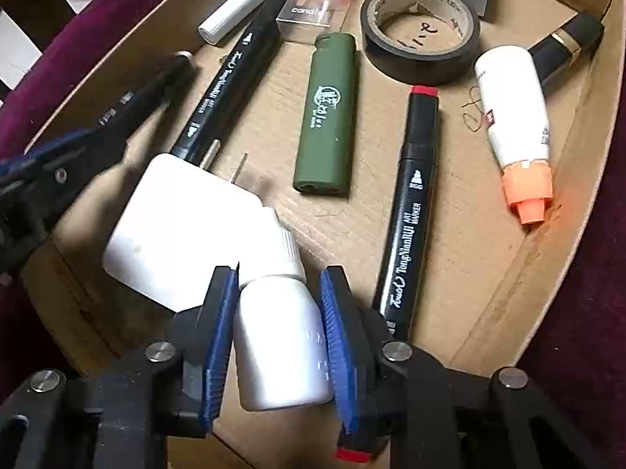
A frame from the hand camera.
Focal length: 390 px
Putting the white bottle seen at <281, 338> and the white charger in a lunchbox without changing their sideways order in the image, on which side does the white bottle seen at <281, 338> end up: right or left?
right
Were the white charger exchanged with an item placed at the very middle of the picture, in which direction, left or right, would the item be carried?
left
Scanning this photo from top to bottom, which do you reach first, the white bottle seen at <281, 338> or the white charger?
the white charger
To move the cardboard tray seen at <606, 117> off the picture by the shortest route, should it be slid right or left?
right
